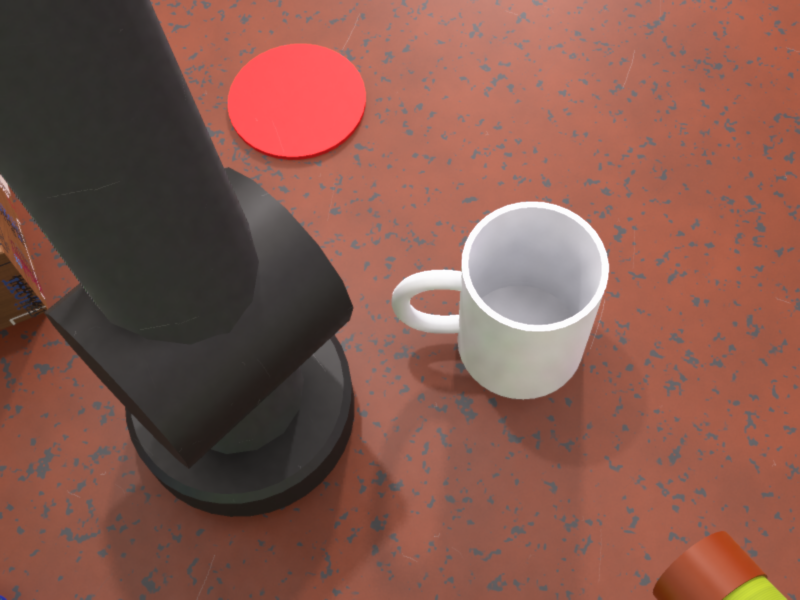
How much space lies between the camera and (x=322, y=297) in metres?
0.46

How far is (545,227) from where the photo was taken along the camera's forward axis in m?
0.55

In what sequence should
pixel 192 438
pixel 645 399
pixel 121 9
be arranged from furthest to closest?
pixel 645 399
pixel 192 438
pixel 121 9

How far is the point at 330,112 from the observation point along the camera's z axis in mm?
675

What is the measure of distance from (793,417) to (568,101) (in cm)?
24.3

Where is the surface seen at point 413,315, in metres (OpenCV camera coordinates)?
(0.007, 0.008, 0.571)

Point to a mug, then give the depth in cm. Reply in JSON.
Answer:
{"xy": [523, 286], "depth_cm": 61.6}

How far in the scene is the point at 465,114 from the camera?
0.68 m

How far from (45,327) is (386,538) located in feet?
0.78

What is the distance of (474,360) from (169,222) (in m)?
0.25

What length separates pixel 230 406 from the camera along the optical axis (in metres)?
0.45

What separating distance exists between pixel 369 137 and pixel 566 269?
169 mm

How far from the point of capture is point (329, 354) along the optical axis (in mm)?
567

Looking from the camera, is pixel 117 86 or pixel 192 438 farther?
pixel 192 438

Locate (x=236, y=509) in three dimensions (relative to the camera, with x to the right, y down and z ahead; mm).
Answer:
(-86, 110, 548)

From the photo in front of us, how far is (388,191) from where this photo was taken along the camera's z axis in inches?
25.68

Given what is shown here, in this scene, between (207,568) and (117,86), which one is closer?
(117,86)

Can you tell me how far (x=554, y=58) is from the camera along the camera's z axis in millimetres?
694
